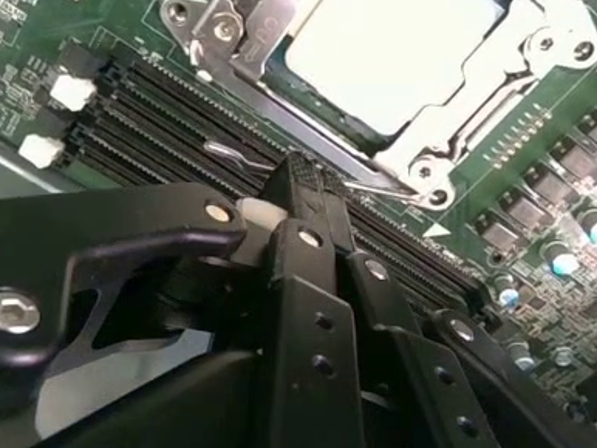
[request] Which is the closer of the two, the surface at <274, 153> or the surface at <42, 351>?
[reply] the surface at <42, 351>
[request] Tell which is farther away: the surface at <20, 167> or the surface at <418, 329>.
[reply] the surface at <20, 167>
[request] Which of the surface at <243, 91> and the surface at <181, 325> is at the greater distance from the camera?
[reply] the surface at <243, 91>
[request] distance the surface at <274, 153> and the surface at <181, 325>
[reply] 3.3 inches
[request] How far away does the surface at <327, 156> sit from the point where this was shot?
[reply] 7.2 inches
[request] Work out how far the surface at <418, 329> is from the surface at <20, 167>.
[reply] 5.1 inches
